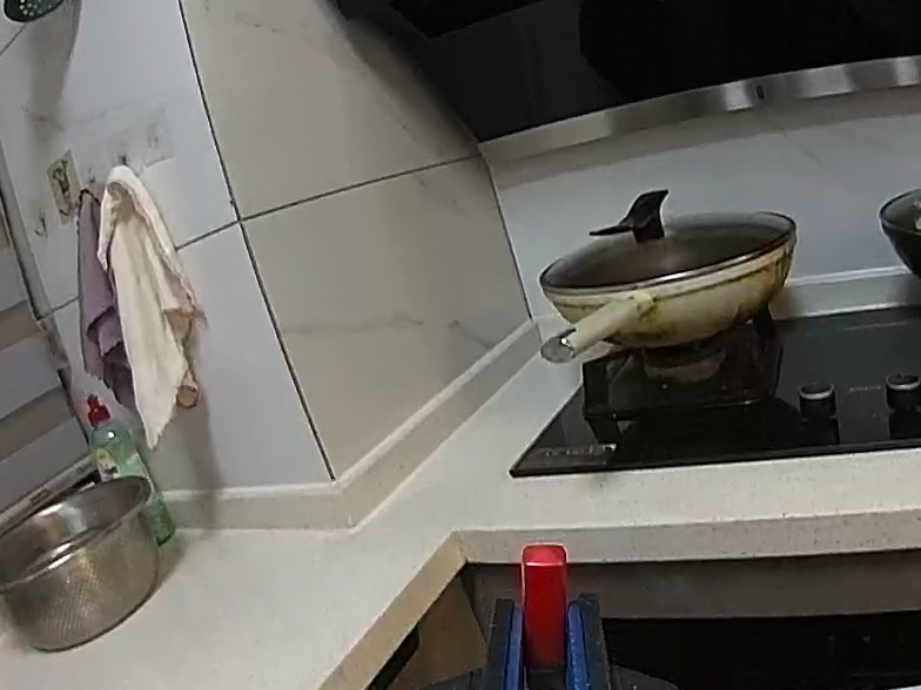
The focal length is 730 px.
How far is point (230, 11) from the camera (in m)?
0.642
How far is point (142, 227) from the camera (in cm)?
69.2
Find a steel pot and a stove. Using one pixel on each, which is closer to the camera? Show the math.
Steel pot: at (651, 281), depth ≈ 75.3 cm
Stove: at (906, 377), depth ≈ 66.7 cm
Comparison: 66.7 < 75.3
Answer: stove
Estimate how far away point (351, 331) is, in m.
0.825
